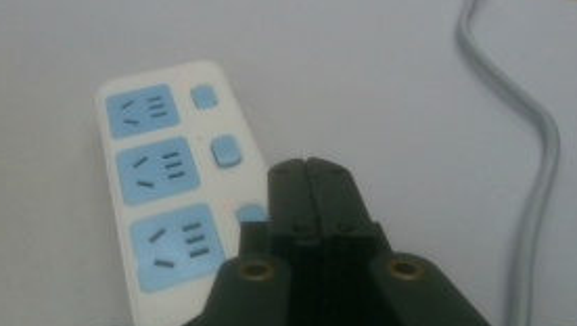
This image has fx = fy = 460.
* **the spot at column 210, row 105 or the white power strip at column 172, row 193 farther away:** The spot at column 210, row 105
* **depth order the spot at column 139, row 297 vs the spot at column 99, row 136 - farther:** The spot at column 99, row 136
* **the spot at column 348, row 285 to the spot at column 174, row 115 straight line:** 171mm
